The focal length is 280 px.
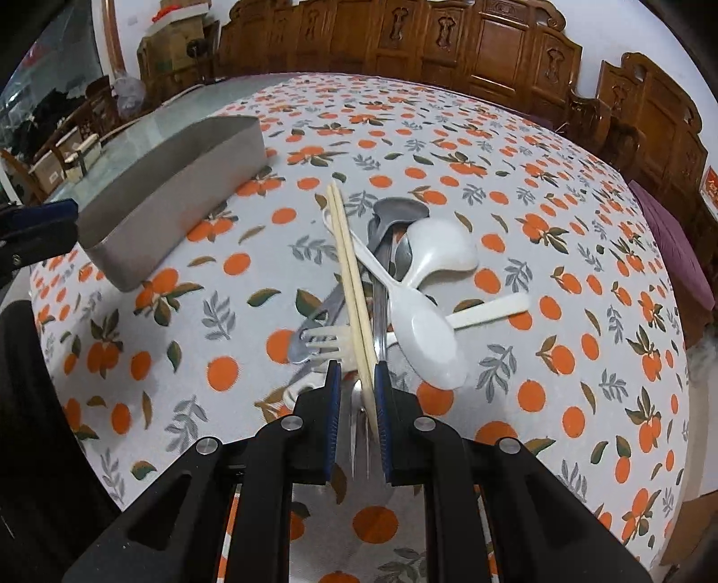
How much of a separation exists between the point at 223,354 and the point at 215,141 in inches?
11.04

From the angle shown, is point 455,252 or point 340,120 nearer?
point 455,252

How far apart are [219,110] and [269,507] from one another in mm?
635

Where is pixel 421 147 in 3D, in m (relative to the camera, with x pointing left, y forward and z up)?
(-0.076, 0.285, 0.184)

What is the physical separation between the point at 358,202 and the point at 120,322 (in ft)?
0.720

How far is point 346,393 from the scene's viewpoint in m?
0.137

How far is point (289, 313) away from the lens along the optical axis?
0.164m

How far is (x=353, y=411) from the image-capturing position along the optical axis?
132mm

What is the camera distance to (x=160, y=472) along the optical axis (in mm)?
105

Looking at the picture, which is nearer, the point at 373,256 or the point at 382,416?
the point at 382,416

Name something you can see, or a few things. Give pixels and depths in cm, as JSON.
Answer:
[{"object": "grey metal tray", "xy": [179, 179], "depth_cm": 17.0}, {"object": "white fork", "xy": [341, 345], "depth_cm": 14.8}]

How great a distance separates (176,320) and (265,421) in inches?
3.75

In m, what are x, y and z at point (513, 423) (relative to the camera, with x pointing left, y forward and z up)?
(-0.087, 0.126, -0.067)

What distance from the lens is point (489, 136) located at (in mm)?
327

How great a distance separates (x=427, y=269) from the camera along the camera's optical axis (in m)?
0.163

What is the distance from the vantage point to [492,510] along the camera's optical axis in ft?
0.171

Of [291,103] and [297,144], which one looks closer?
[297,144]

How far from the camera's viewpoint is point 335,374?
0.107 metres
